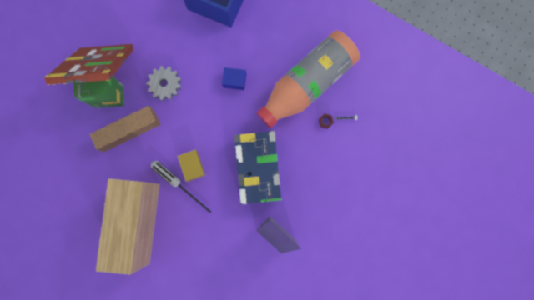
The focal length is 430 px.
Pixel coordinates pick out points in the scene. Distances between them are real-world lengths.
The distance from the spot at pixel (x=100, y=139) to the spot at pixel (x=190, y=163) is 128 mm.
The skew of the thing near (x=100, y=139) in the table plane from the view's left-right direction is 27 degrees.
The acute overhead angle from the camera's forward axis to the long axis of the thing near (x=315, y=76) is 47 degrees.
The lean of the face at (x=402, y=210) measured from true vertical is 90 degrees.
